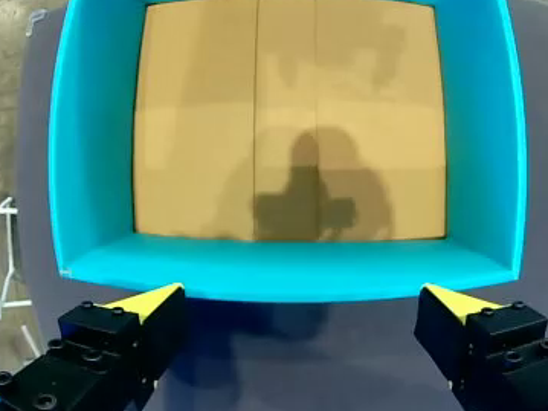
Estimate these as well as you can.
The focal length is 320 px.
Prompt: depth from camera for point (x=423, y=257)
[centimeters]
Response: 26.4

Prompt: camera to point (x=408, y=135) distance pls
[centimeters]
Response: 32.1

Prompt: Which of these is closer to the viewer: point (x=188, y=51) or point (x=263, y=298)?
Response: point (x=263, y=298)

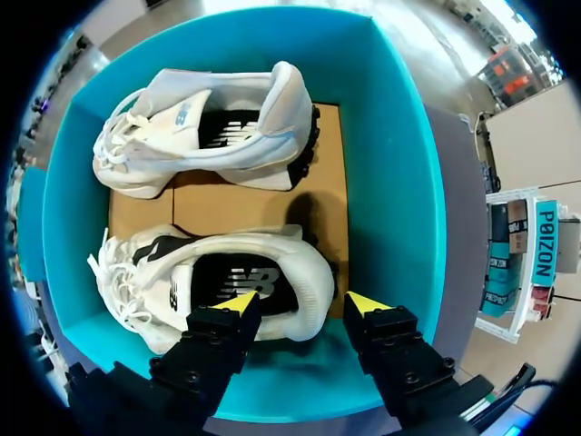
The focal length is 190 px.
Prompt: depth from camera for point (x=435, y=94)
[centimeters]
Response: 24.5

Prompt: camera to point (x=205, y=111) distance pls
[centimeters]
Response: 15.1

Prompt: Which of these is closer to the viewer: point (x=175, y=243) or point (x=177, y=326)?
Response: point (x=177, y=326)

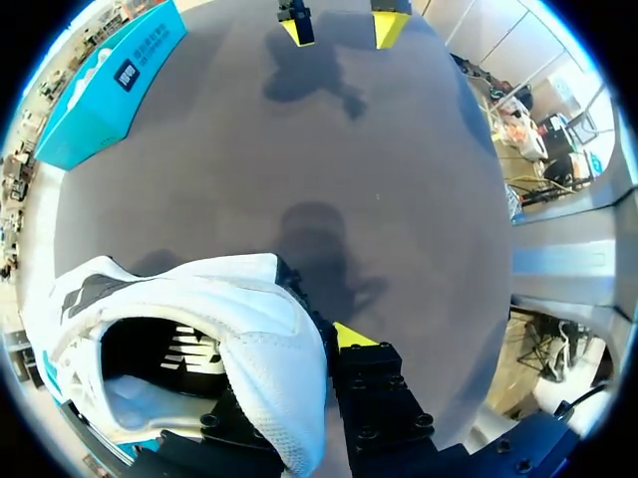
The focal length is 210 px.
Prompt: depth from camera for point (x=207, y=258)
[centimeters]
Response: 21.0

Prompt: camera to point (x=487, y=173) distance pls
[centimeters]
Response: 23.5

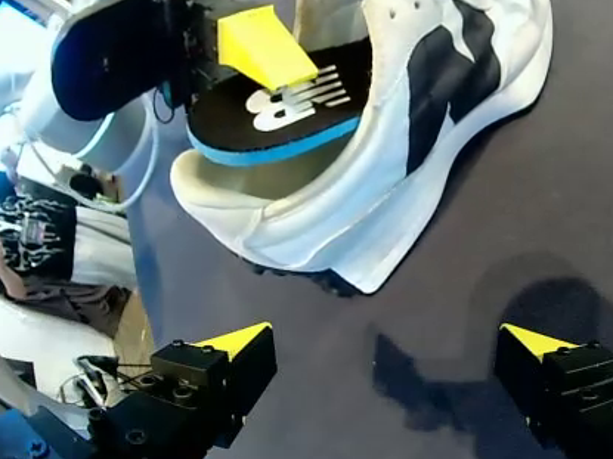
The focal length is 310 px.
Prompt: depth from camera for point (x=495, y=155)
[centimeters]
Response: 15.4

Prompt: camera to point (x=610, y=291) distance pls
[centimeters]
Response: 9.8

